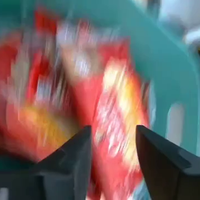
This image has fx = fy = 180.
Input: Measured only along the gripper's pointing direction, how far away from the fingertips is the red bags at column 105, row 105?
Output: 51mm.
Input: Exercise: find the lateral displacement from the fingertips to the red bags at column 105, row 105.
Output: 4mm to the left.
